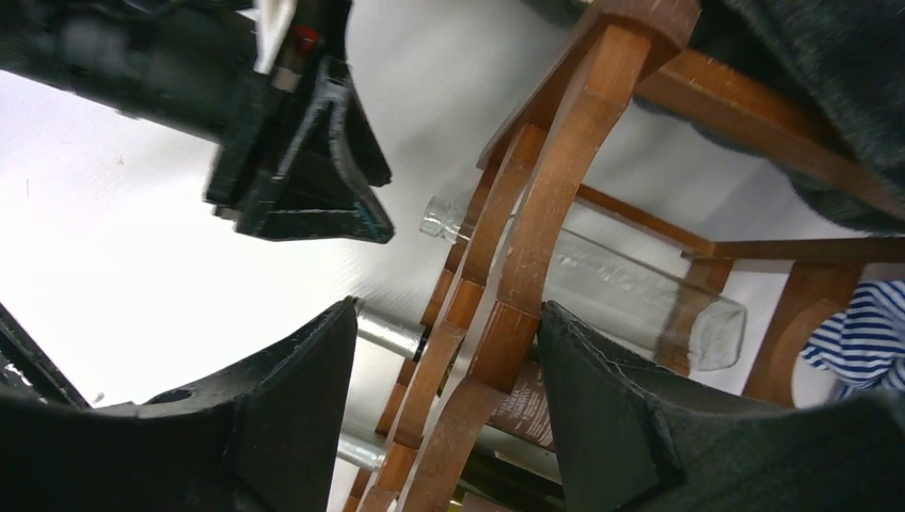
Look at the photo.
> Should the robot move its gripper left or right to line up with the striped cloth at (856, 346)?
Right.
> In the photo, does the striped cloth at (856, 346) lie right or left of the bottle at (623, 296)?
Right.
